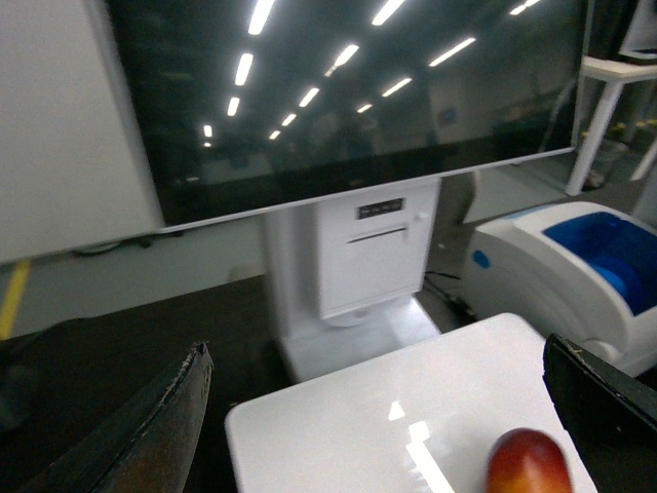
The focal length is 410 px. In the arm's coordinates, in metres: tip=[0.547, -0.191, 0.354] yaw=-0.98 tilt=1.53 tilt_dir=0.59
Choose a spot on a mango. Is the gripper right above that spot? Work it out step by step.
Mango: pixel (528, 465)
Going straight down, the gripper lands: below the image
Error right in the image ≈ 0.133 m
Error up in the image ≈ 0.095 m
Image right, in the arm's axes = (cos(yaw), sin(yaw)) = (cos(-0.98), sin(-0.98)) = (0.557, -0.830)
Image up, in the arm's axes = (-sin(yaw), cos(yaw)) = (0.830, 0.557)
Move = error right * image right + error up * image up = 0.133 * (0.557, -0.830) + 0.095 * (0.830, 0.557) = (0.153, -0.057) m
Target = tip + move = (0.547, -0.191) + (0.153, -0.057) = (0.700, -0.248) m
Distance to move = sqrt(0.153^2 + (-0.057)^2) = 0.163 m
Lined up (within 0.02 m)? 0.163 >= 0.02, so no
